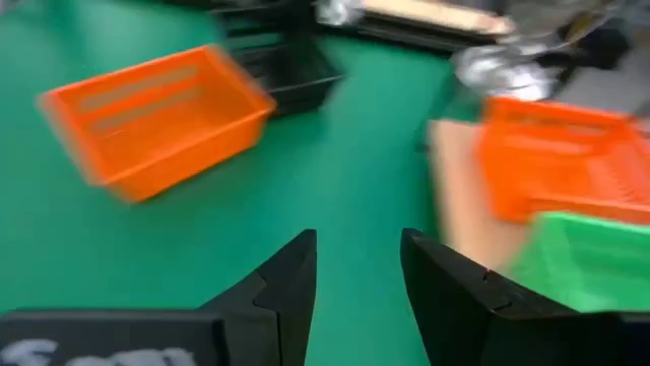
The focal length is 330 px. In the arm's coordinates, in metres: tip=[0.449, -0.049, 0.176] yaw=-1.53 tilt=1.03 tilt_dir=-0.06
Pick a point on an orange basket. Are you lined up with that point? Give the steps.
Orange basket: at (152, 116)
Where the gripper would land if it went straight down: (302, 350)
Offset right in the picture ≈ -0.167 m
Offset up in the picture ≈ 0.211 m
Picture right, in the arm's axes = (cos(yaw), sin(yaw)) = (cos(-1.53), sin(-1.53)) = (0.041, -0.999)
Picture up, in the arm's axes = (-sin(yaw), cos(yaw)) = (0.999, 0.041)
Move = offset right · picture right + offset up · picture up = -0.167 · (0.041, -0.999) + 0.211 · (0.999, 0.041) = (0.204, 0.175) m
Goal = tip + move = (0.449, -0.049) + (0.204, 0.175) = (0.653, 0.126) m
Distance to move = √(0.204² + 0.175²) = 0.269 m
Lined up (within 0.02 m)? 0.269 ≥ 0.02, so no
